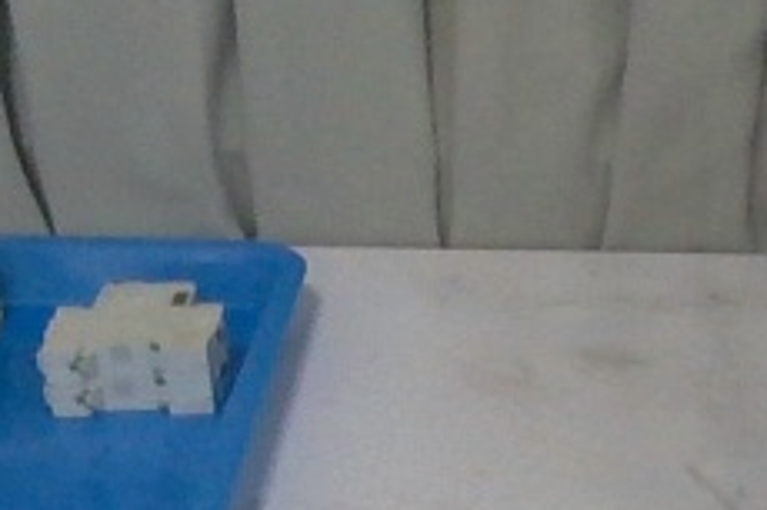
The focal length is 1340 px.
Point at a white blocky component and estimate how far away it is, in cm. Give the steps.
Pixel: (145, 345)
Opposite edges: (38, 351), (224, 346)
Span in the image = sqrt((224 - 38)^2 + (351 - 346)^2) = 186 px
True span ≈ 8.4 cm
Depth = focal length * true span / span in the image = 1340 * 8.4 / 186 = 60.5 cm
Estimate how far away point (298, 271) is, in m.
0.696
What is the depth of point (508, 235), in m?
0.775
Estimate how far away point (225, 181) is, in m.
0.754
